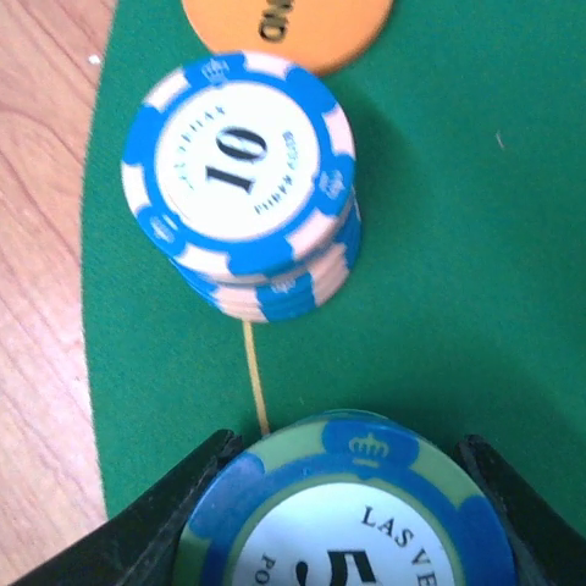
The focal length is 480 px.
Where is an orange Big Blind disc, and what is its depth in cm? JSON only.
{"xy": [321, 36], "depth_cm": 10.4}
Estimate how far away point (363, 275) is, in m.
0.102
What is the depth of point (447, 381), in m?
0.099
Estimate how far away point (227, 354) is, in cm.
10.1
